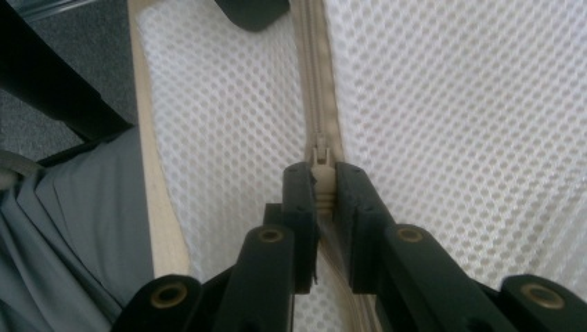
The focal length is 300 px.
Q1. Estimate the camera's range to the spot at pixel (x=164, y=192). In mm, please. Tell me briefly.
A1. Roughly 134 millimetres.

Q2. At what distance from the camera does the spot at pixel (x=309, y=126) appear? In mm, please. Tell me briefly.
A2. Estimated at 108 millimetres.

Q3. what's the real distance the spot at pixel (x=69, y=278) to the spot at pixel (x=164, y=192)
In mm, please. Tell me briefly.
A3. Roughly 118 millimetres.

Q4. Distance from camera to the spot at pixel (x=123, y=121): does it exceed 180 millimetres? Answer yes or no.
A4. Yes

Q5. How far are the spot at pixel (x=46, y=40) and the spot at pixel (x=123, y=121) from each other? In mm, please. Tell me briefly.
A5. Just about 892 millimetres.

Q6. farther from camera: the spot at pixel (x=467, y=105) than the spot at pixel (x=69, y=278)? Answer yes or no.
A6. No

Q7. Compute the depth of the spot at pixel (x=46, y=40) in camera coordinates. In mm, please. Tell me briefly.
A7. Maybe 965 millimetres.

